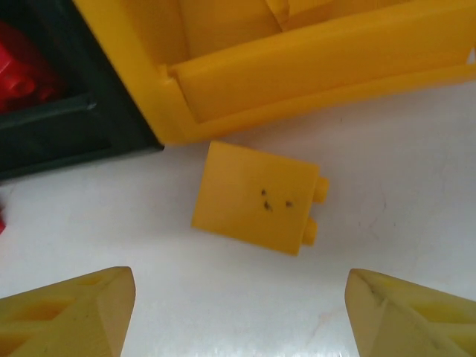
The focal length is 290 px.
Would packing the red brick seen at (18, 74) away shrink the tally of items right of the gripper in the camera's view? No
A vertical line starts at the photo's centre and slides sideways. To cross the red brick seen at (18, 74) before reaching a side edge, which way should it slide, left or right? Left
